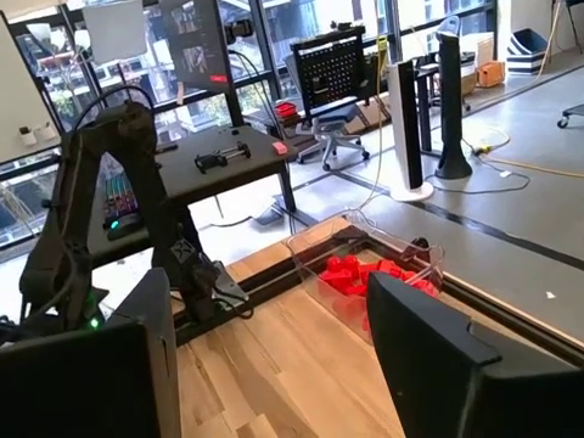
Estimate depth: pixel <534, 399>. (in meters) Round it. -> Relative to the camera, pixel <534, 399> sits at a depth of 0.05 meters.
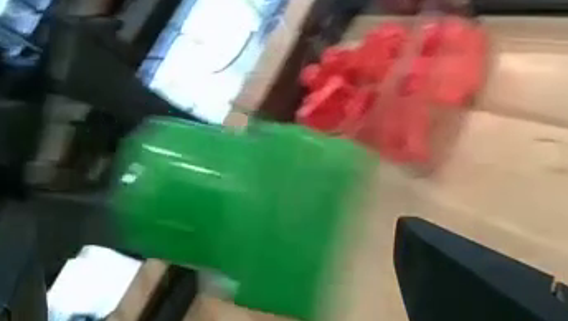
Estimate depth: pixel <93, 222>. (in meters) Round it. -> Relative to the camera, pixel <93, 222> sits at a depth of 0.18 meters.
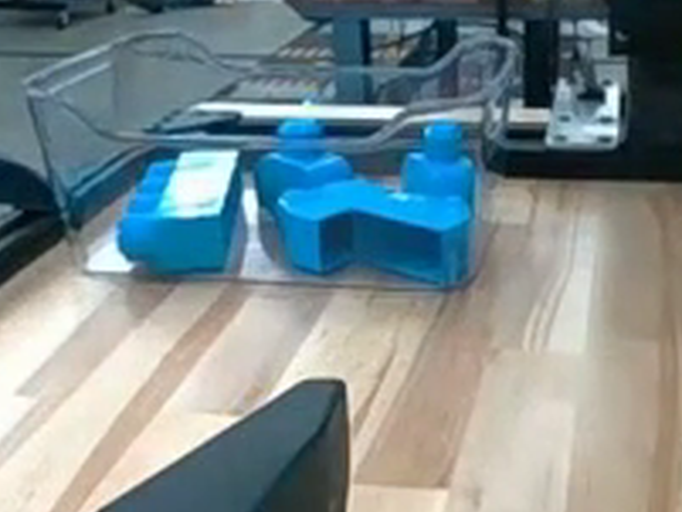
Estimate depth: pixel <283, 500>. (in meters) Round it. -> Relative to the camera, pixel <283, 500> sits at a depth of 0.08 meters.
